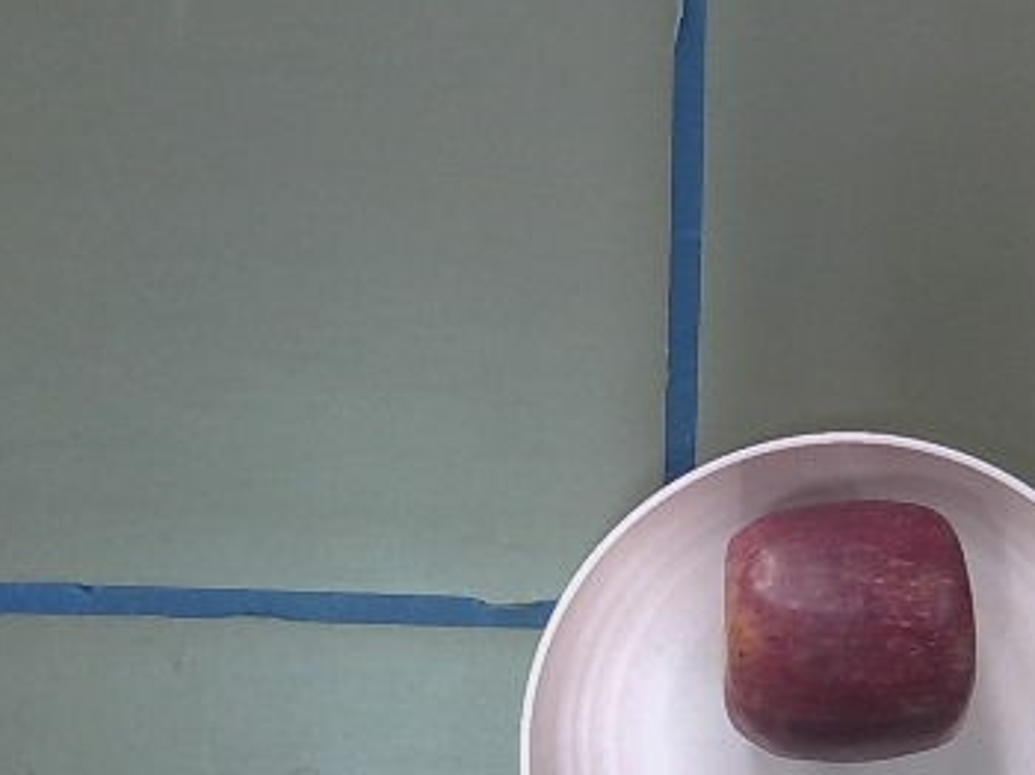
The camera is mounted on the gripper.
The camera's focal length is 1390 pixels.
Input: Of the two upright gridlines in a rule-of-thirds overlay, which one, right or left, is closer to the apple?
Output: right
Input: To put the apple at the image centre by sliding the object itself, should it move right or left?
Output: left
